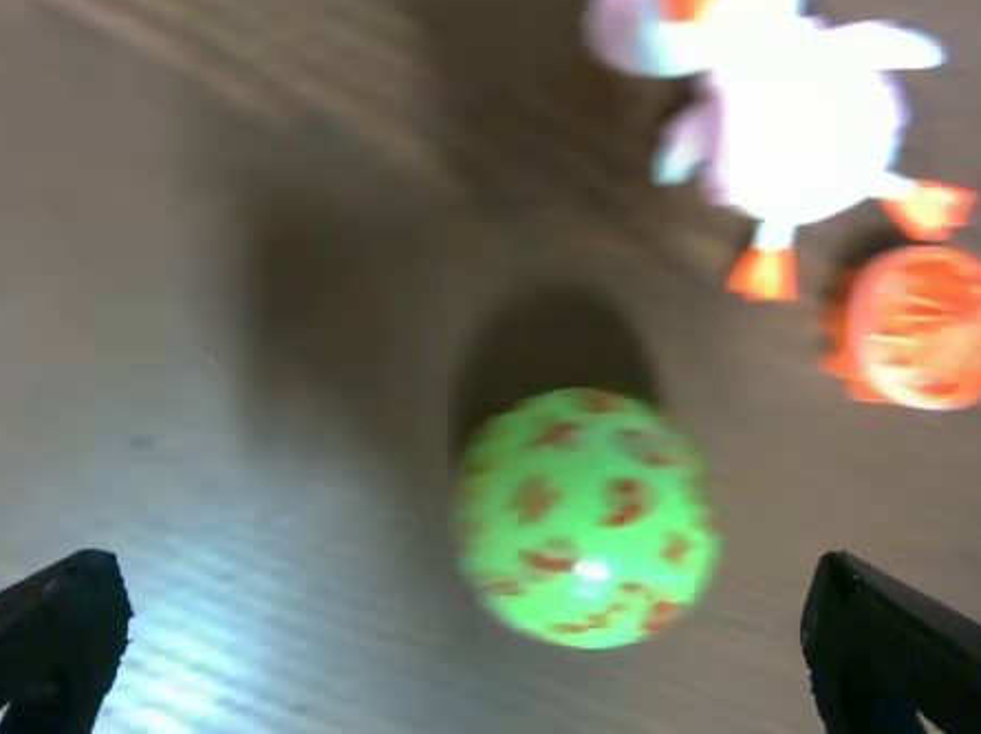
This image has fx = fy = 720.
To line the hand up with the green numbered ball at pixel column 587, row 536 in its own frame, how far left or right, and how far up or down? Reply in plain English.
Move 0.03 metres right and 0.04 metres down.

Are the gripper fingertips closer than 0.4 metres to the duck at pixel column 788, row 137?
yes

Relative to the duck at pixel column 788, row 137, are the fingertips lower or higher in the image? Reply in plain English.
In the image, the fingertips appear lower than the duck at pixel column 788, row 137.

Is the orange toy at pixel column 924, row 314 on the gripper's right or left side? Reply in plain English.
Confirmed: right.

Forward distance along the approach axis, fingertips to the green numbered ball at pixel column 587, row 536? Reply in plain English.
About 0.05 metres, forward only.

